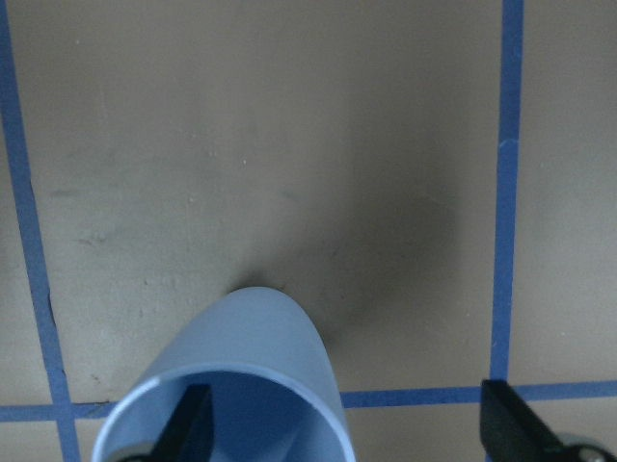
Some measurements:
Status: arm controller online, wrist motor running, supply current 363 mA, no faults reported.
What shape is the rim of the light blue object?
Round and curved

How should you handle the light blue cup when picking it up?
Grip its wall gently

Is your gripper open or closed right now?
Your gripper is open.

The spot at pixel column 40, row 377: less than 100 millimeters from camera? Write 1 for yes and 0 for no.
0

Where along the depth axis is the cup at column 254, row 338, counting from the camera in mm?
I'd estimate 159 millimeters.

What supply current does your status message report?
363 mA

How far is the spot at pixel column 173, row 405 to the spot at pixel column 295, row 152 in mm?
Roughly 124 millimeters.

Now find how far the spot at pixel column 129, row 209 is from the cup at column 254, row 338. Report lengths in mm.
roughly 104 millimeters

